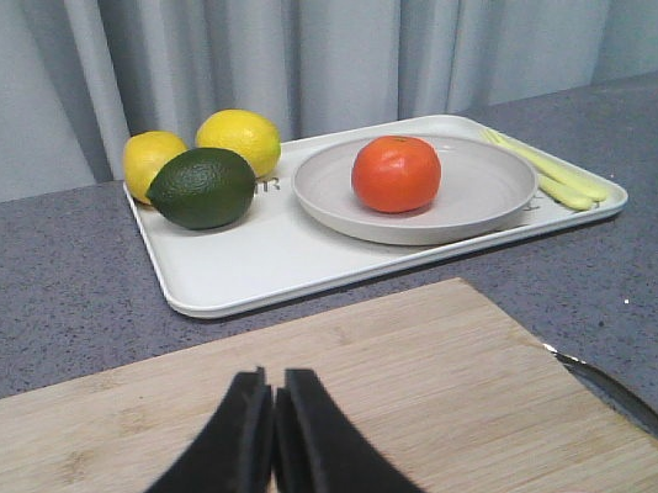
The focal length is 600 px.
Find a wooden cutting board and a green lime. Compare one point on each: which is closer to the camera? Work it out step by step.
Wooden cutting board: at (452, 391), depth ≈ 30.6 cm
Green lime: at (203, 190), depth ≈ 46.4 cm
Comparison: 30.6 < 46.4
Closer to the camera: wooden cutting board
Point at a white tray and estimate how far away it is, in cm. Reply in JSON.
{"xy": [277, 255], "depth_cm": 46.0}
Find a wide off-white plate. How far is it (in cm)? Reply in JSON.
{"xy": [488, 184], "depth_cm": 53.4}
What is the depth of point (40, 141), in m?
0.571
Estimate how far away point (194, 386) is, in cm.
32.0
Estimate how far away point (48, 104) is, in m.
0.561
